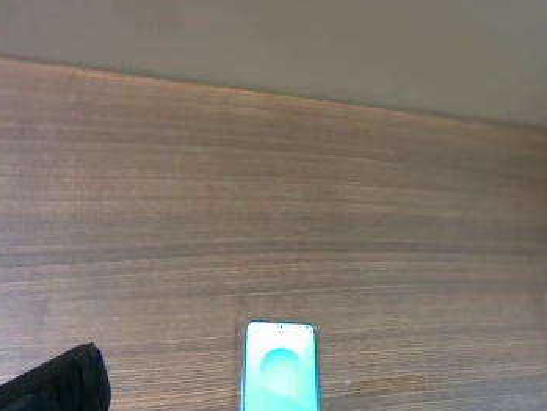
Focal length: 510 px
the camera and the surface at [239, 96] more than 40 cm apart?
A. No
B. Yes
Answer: B
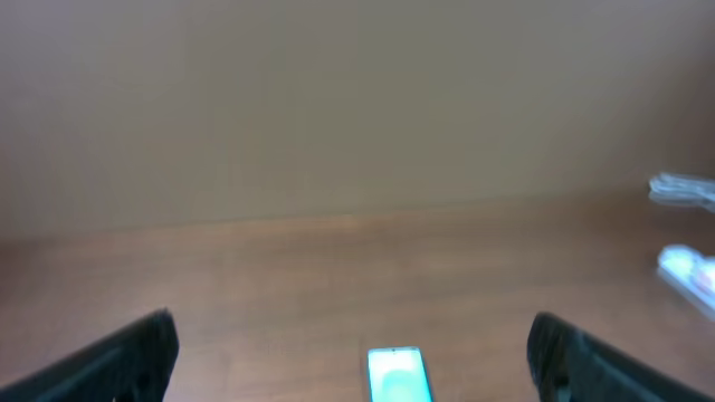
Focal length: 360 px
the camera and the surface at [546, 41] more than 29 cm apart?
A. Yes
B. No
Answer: A
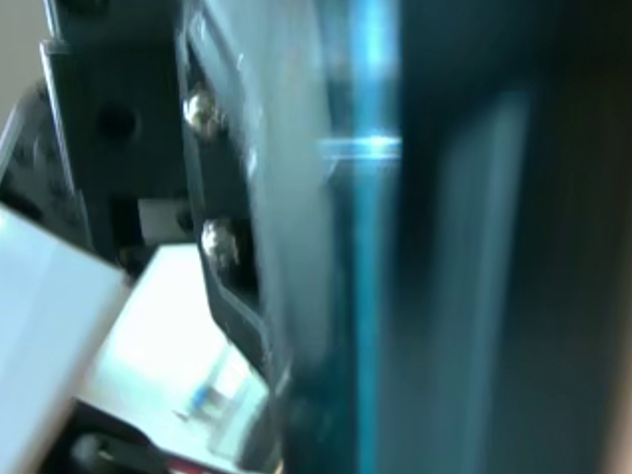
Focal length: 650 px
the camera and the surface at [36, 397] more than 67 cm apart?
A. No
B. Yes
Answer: A
